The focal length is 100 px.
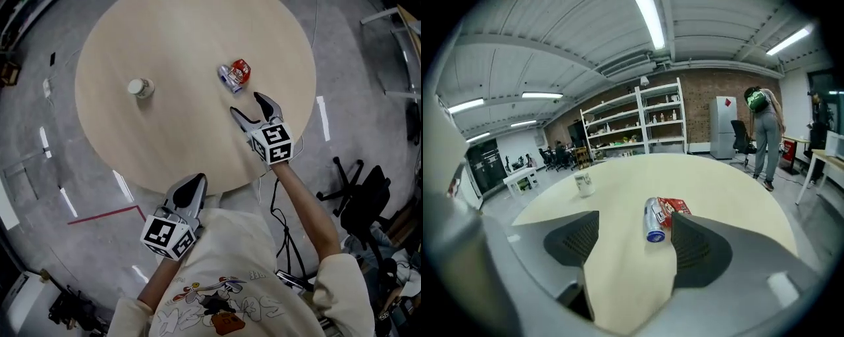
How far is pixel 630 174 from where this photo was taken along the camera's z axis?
0.487m

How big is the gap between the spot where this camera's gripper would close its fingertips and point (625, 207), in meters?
0.192

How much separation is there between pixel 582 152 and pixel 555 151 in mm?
1831

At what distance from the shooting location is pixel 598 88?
284.8 centimetres

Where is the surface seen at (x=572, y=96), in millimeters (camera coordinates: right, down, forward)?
(-2403, -2665, 3116)

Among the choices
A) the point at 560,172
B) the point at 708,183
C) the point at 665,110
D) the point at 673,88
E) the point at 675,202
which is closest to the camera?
the point at 675,202

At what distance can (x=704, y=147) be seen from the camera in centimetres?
254.0

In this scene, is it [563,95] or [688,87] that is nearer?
[688,87]

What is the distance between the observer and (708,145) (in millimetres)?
2476

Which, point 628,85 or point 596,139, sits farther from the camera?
point 596,139

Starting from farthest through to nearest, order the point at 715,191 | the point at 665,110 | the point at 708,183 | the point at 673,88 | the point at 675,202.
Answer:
the point at 665,110
the point at 673,88
the point at 708,183
the point at 715,191
the point at 675,202

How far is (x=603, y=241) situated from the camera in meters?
0.186

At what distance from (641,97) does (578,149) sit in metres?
2.266

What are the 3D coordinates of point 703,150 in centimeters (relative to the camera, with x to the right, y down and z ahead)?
(202.4, -38.7, 258.3)

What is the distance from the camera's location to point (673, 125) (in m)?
2.652

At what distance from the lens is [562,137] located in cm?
451.1

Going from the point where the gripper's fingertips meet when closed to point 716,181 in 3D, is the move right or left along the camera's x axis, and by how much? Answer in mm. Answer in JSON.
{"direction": "right", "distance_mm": 306}

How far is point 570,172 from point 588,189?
349.9 cm

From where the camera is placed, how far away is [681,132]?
2.614 metres

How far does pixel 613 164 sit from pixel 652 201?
50.4cm

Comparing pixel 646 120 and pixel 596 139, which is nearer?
pixel 646 120

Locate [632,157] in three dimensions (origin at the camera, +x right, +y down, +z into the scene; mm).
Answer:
(-10, -51, 754)

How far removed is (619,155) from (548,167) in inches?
159.07

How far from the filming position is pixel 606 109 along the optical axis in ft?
9.739

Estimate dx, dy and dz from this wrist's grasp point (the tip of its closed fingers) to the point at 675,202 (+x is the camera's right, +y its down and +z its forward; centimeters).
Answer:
(10.4, 3.6, 11.0)

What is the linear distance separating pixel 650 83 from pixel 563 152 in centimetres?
409.0

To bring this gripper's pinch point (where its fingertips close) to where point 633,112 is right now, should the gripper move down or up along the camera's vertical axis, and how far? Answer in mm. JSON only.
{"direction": "up", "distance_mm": 1345}
